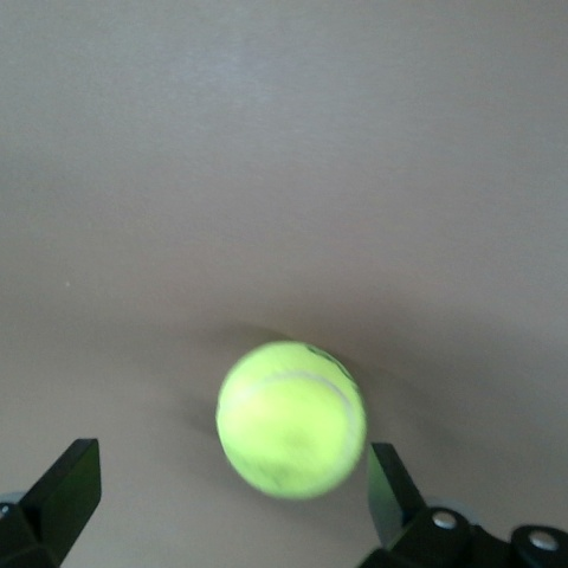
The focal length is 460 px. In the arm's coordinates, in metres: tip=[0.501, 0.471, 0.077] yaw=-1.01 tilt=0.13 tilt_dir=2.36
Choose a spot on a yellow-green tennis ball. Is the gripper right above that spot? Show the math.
Yellow-green tennis ball: at (290, 417)
Going straight down, the gripper lands at: (250, 416)
Offset right in the picture ≈ 0.017 m
Offset up in the picture ≈ 0.000 m
Picture right, in the arm's axes = (cos(yaw), sin(yaw)) = (cos(-1.01), sin(-1.01)) = (0.532, -0.847)
Picture up, in the arm's axes = (-sin(yaw), cos(yaw)) = (0.847, 0.532)
Move = offset right × picture right + offset up × picture up = 0.017 × (0.532, -0.847) + 0.000 × (0.847, 0.532) = (0.009, -0.014) m
Target = tip + move = (0.501, 0.471) + (0.009, -0.014) = (0.510, 0.457) m
Distance to move = √(0.009² + (-0.014)²) = 0.017 m
Lined up (within 0.02 m)? 0.017 < 0.02, so yes
